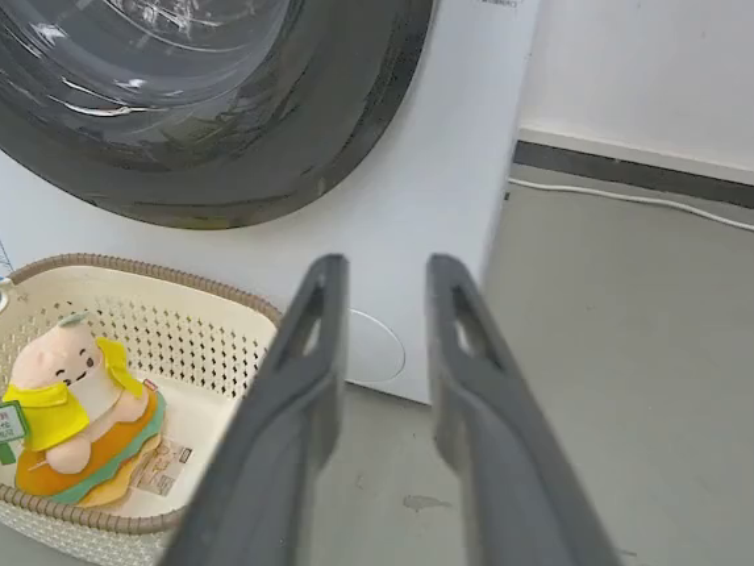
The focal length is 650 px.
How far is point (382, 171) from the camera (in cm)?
50.4
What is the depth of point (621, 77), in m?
0.945
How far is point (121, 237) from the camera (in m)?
0.648
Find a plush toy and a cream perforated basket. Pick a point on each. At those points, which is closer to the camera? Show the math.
Plush toy: pixel (90, 404), depth ≈ 55.5 cm
Cream perforated basket: pixel (190, 325), depth ≈ 65.3 cm
Compare the depths: 55.5 < 65.3
Answer: plush toy
